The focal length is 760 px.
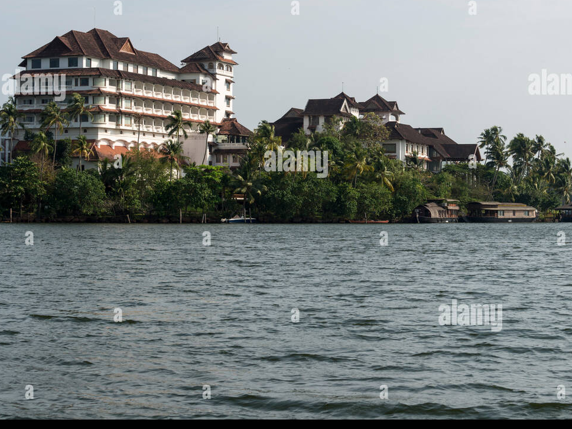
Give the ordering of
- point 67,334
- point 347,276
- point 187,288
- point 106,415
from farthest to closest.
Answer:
point 347,276
point 187,288
point 67,334
point 106,415

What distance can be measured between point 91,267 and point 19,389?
28.1 m

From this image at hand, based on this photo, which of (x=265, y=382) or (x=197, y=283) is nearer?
(x=265, y=382)

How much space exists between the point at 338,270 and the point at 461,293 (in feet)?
37.1

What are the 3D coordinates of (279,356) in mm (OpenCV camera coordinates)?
(-149, 3432, 18580)

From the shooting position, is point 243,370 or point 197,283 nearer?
point 243,370

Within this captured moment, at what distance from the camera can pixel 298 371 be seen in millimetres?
17043

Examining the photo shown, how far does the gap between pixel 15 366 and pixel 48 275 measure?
22029 mm

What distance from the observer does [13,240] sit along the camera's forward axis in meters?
67.7

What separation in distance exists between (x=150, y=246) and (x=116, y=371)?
46.3m

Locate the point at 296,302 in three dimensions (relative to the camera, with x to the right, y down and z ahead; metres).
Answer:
(0.42, 3.34, 29.25)

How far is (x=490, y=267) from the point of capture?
47.4 meters

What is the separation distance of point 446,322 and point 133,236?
56101 millimetres

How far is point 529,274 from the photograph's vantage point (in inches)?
1670

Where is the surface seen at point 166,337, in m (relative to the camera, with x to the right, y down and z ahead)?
(-3.27, 3.37, 21.17)

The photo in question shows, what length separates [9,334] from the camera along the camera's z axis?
21.5 meters

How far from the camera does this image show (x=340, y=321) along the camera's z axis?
24.3m

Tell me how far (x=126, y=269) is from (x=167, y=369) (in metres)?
25.7

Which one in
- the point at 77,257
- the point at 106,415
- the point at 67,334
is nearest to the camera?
the point at 106,415

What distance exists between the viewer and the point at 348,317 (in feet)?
82.9

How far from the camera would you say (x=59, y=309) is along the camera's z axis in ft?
86.8

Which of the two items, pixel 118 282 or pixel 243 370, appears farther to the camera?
pixel 118 282

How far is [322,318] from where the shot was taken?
81.9ft
